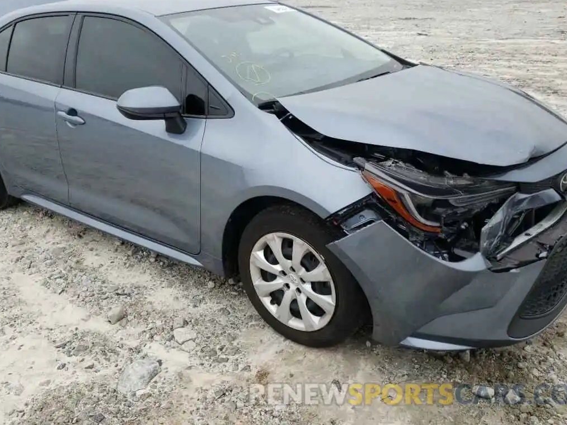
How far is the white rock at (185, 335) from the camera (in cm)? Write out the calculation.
Edges: (172, 335), (196, 335)
Real size ≈ 12.2 cm
Size in the image = 196 − 172 = 24 px
Focal length ≈ 580 px
Distance from the camera = focal length × real size / size in the image = 580 × 12.2 / 24 = 294.8 cm
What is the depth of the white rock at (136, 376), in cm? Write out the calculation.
Edges: (152, 358), (122, 393)
Real size ≈ 21.4 cm
Size in the image = √((152 − 122)² + (393 − 358)²) = 46 px
Distance from the camera = focal length × real size / size in the image = 580 × 21.4 / 46 = 269.8 cm
